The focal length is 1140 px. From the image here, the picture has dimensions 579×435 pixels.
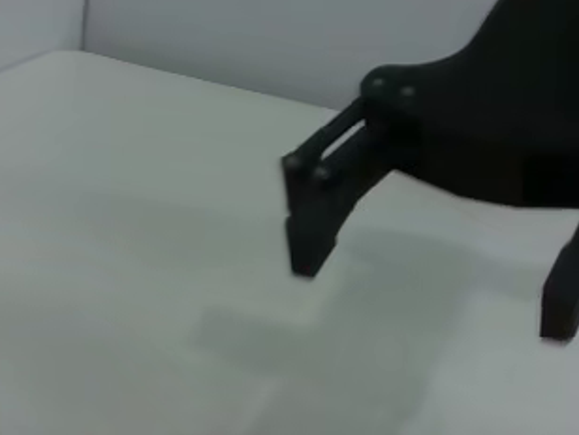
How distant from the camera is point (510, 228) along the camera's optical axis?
2.384 ft

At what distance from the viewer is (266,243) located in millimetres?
632

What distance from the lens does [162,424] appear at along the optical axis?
439 mm

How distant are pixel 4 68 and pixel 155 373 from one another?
43.2 cm

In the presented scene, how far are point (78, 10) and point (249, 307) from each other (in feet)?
1.493

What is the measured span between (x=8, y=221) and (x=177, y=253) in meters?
0.091

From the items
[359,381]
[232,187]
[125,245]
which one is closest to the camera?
[359,381]

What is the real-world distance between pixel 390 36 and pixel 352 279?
340 millimetres

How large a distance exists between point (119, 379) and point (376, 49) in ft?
1.637

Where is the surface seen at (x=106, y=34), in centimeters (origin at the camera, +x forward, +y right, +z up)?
(93.9, -14.9, 14.8)

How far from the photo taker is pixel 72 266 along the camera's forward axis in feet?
1.834

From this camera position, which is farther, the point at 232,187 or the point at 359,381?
the point at 232,187

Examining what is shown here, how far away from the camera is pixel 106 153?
28.46 inches

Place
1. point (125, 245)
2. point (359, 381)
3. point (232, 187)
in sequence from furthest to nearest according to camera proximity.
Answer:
point (232, 187) → point (125, 245) → point (359, 381)

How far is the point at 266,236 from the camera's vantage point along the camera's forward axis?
2.102 ft

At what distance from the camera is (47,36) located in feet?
2.905

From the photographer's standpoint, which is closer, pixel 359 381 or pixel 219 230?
pixel 359 381

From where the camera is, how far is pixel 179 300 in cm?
54.5

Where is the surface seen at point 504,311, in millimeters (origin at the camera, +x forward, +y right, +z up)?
(606, 111, -49)

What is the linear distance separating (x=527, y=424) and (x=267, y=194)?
0.260 meters

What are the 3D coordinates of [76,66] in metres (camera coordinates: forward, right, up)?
(0.894, -0.166, 0.117)

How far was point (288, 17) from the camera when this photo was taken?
0.908 m
